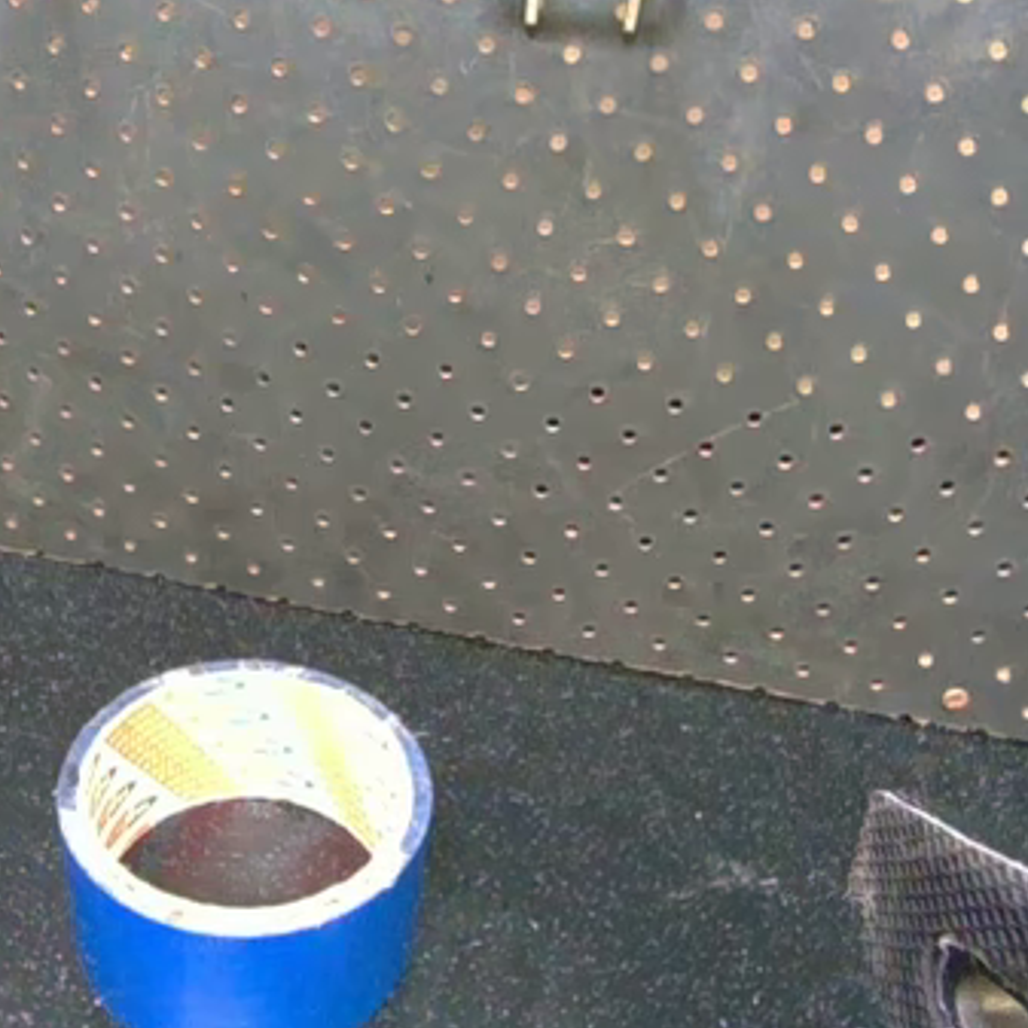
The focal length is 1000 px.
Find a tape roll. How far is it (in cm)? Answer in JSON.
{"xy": [248, 788], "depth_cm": 30.0}
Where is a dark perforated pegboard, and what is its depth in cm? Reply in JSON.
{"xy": [764, 346], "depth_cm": 31.5}
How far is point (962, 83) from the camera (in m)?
0.274
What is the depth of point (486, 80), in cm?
30.1
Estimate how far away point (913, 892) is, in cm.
8.8
